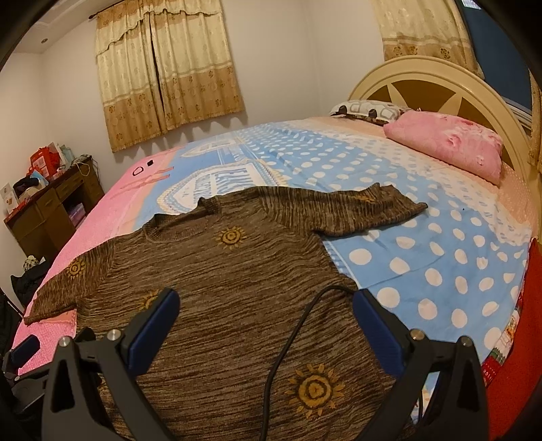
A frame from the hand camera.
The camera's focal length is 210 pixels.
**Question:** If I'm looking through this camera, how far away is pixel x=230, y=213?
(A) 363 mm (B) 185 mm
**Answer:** A

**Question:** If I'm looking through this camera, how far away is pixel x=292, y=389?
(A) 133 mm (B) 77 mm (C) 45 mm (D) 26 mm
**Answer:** A

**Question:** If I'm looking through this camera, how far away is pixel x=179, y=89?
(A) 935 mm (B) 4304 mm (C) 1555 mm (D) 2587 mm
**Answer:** C

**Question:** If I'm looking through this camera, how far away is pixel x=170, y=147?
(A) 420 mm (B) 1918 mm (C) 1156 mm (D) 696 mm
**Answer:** B

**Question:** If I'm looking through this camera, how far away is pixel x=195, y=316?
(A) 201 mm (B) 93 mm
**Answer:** A

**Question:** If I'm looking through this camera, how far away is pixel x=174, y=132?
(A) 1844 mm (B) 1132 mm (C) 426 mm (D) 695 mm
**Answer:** A

